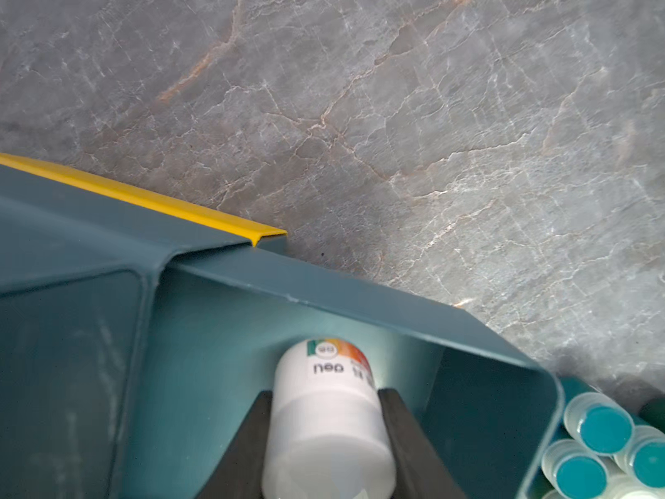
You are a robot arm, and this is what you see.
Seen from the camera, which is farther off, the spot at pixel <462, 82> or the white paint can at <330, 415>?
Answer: The farther one is the spot at pixel <462, 82>.
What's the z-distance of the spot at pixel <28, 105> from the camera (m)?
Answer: 0.229m from the camera.
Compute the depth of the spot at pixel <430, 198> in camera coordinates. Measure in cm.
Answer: That's 21.1cm.
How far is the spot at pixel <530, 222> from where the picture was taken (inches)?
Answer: Roughly 8.2in.
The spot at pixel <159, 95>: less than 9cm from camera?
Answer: no
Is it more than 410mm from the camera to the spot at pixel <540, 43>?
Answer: no
